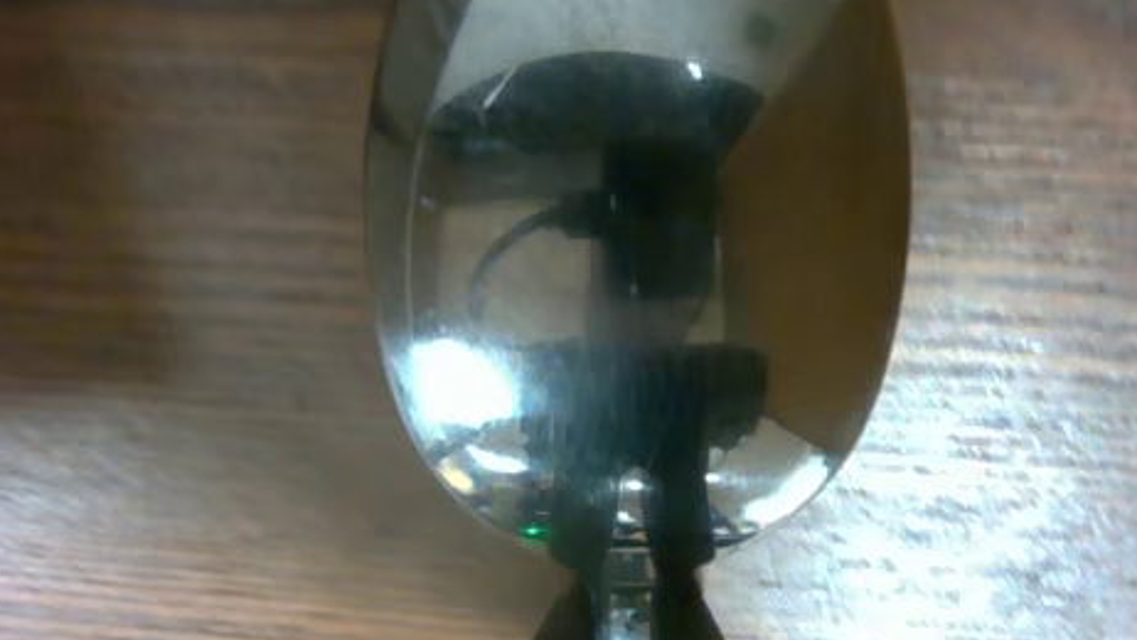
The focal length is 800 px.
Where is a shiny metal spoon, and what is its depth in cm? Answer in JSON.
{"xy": [638, 136], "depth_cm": 7.1}
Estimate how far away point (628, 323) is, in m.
0.076
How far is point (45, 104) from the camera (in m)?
0.073
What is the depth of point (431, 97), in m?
0.071
